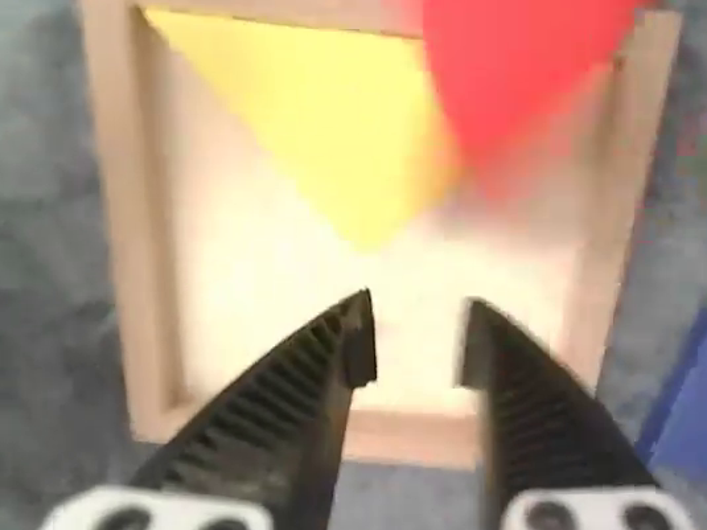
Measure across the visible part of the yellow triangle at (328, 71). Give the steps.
Physical span ≈ 3.3 cm
Opposite edges: (257, 135), (372, 33)
Apparent span = √((372 - 257)² + (135 - 33)²) = 154 px
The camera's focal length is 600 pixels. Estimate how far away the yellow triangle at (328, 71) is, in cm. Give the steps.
Depth = focal length × physical span / apparent span = 600 × 3.3 / 154 = 12.9 cm
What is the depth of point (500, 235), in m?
0.143
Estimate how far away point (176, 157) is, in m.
0.140
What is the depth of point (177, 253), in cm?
14.8
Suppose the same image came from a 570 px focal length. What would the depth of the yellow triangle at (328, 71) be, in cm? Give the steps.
Depth = focal length × physical span / apparent span = 570 × 3.3 / 154 = 12.2 cm
